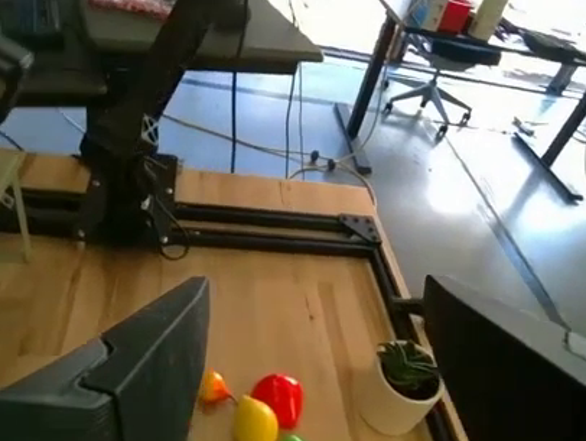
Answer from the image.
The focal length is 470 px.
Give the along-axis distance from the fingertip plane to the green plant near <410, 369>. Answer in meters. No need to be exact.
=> ~0.30 meters
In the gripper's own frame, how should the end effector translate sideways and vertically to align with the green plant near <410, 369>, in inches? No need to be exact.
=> Right: 5 inches, down: 11 inches
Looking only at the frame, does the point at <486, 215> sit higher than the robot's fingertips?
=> Yes
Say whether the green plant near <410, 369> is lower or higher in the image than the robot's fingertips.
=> Lower
